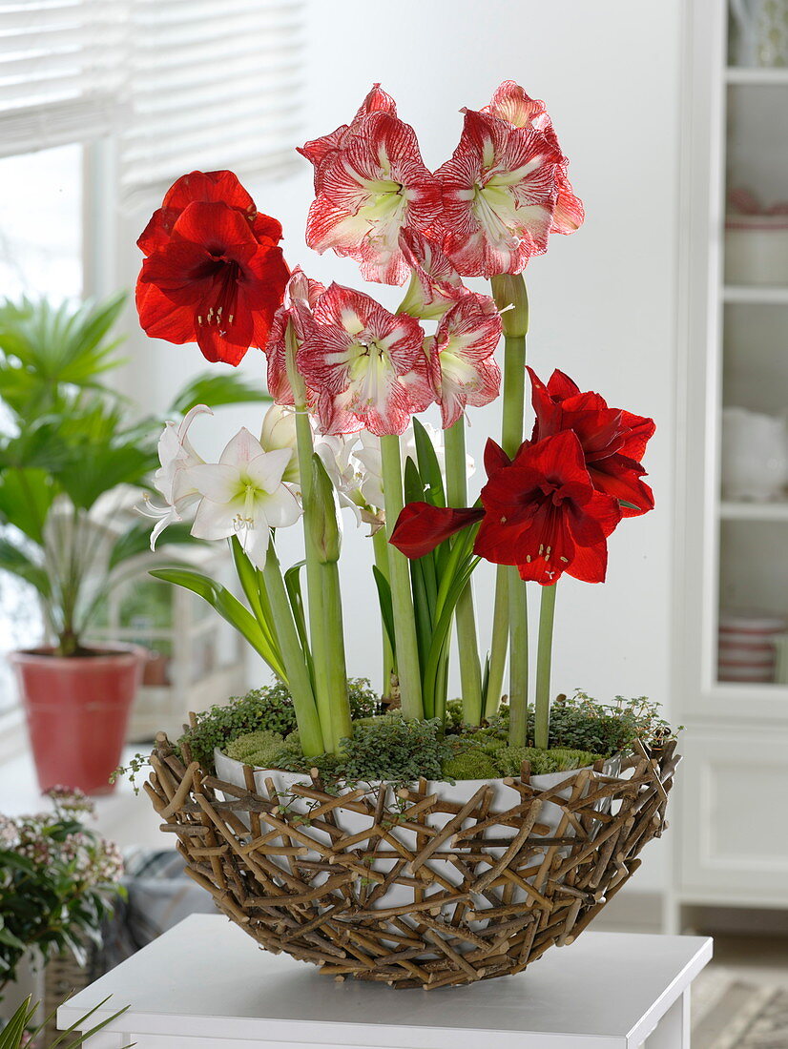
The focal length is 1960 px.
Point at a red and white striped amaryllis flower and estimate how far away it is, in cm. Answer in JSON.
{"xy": [371, 193], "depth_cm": 193.7}
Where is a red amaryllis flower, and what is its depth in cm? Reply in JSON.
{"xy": [528, 514], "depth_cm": 188.9}
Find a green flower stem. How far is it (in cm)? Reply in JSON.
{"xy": [511, 443], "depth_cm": 201.4}
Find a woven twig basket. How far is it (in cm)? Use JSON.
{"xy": [418, 857], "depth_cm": 187.7}
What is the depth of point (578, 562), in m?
1.908
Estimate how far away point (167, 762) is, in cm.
198.0
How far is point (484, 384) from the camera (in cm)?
196.9
